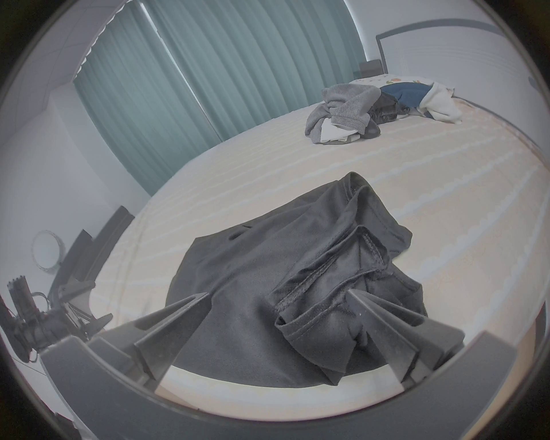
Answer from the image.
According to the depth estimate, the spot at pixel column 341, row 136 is 307 mm from the camera.
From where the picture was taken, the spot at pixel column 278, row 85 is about 1096 mm away.
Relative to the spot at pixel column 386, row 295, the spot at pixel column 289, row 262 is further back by 51 mm.
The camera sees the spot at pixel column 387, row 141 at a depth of 262 mm.
